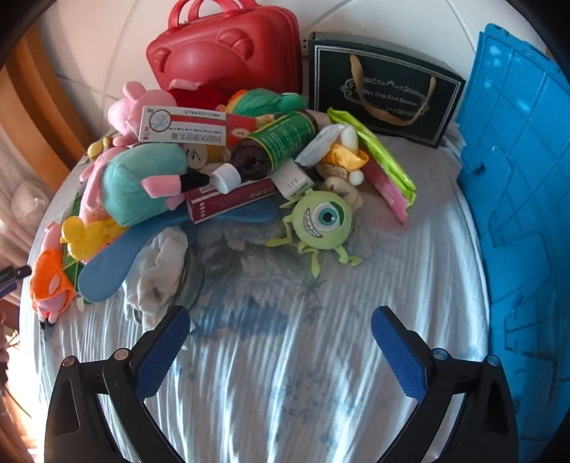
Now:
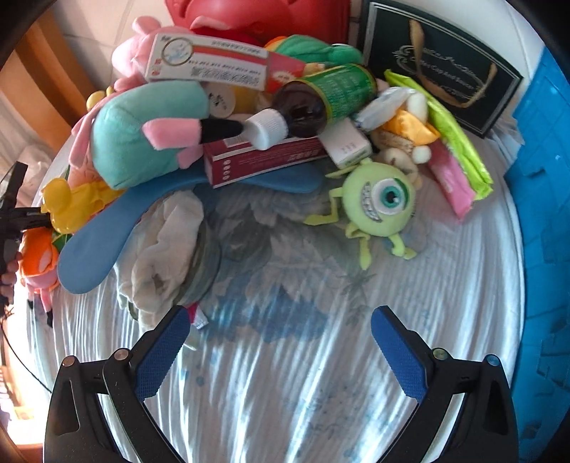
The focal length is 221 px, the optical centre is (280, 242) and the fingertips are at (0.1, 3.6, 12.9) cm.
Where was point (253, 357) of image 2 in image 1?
[232, 352]
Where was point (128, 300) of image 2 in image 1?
[133, 308]
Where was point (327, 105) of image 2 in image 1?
[270, 154]
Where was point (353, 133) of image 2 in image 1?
[296, 170]
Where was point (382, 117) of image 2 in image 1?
[318, 154]
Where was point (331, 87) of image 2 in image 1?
[272, 138]
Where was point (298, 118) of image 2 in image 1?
[253, 165]
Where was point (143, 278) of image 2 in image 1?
[146, 290]
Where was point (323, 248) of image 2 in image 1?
[281, 263]
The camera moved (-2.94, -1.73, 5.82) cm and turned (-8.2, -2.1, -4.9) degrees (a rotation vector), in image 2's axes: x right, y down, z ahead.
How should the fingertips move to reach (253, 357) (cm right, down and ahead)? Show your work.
Same point in image 1: (232, 352)
Lens distortion: noticeable, but triangulation still works here
Corrected for the turn = (232, 352) rotated by (8.2, 2.1, 4.9) degrees = (236, 311)
Shift in y = 311 - 357 = -46 px
Pixels from centre = 311 - 242 = 69 px
Depth = (focal length * move down - pixels from centre * move ahead) / shift = (221 * (-1.73) - 69 * 5.82) / (-46) = (-382.33 - 401.58) / (-46) = -783.91 / (-46) = 17.0 cm
Right of the camera ≈ -2.3 cm
Down from the camera ≈ 9.8 cm
From the fingertips = (right, down, depth) - fingertips = (-2.3, 9.8, 17.0) - (0.1, 3.6, 12.9) = (-2.4, 6.2, 4.1) cm
Between the fingers? no
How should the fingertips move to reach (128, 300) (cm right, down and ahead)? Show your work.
Same point in image 1: (133, 308)
Lens distortion: noticeable, but triangulation still works here
Corrected for the turn = (133, 308) rotated by (8.2, 2.1, 4.9) degrees = (145, 262)
Shift in y = 262 - 300 = -38 px
Pixels from centre = 262 - 242 = 20 px
Depth = (focal length * move down - pixels from centre * move ahead) / shift = (221 * (-1.73) - 20 * 5.82) / (-38) = (-382.33 - 116.4) / (-38) = -498.73 / (-38) = 13.1 cm
Right of the camera ≈ -11.3 cm
Down from the camera ≈ 4.2 cm
From the fingertips = (right, down, depth) - fingertips = (-11.3, 4.2, 13.1) - (0.1, 3.6, 12.9) = (-11.4, 0.6, 0.2) cm
Between the fingers? no
